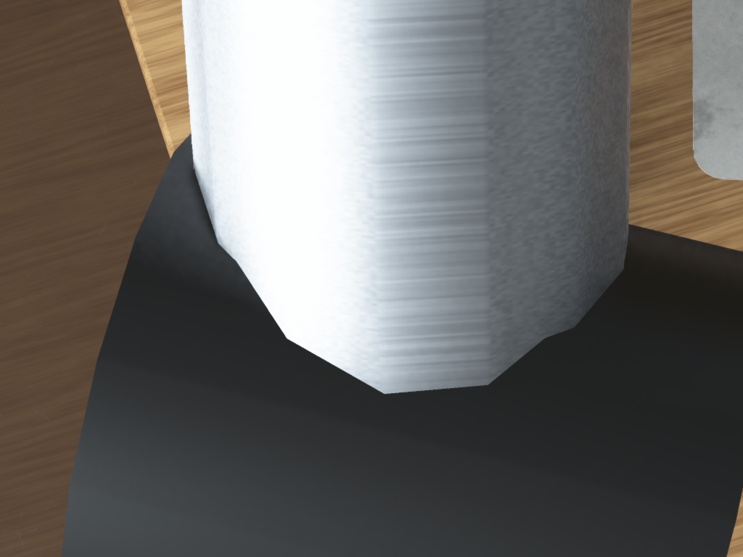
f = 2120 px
[request] Tell me how far into the scene point (x=415, y=199) sits, measured from the camera.
A) 0.144 metres B) 0.039 metres C) 0.075 metres D) 0.277 metres
[reply] D) 0.277 metres
[request] Find the depth of point (x=219, y=226).
A) 0.162 metres B) 0.294 metres
[reply] B) 0.294 metres
[request] If I drew a straight line from point (x=219, y=226) to point (x=551, y=204), how long would it be?
A) 0.071 metres B) 0.109 metres C) 0.047 metres D) 0.030 metres
[reply] C) 0.047 metres
[request] Please tell me the depth of point (x=740, y=361) as seen from the camera.
A) 0.155 metres B) 0.292 metres
[reply] B) 0.292 metres
[request] Depth reading at point (x=597, y=307)?
A) 0.049 metres B) 0.089 metres C) 0.296 metres D) 0.162 metres
[reply] C) 0.296 metres
[request] Where along the depth axis is point (x=590, y=350), counting from the camera?
A) 0.051 metres B) 0.290 metres C) 0.162 metres D) 0.091 metres
[reply] B) 0.290 metres
